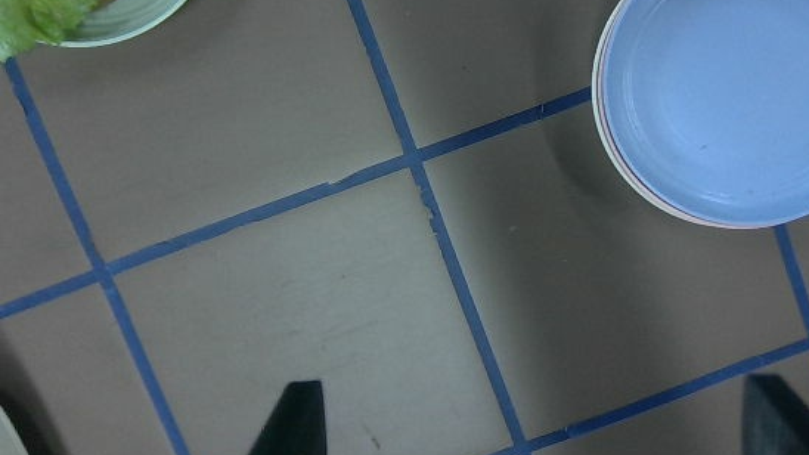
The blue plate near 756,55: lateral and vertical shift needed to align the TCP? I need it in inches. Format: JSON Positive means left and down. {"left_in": -7.4, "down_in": -3.4}
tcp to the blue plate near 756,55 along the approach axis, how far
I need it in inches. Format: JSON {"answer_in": 13.4}
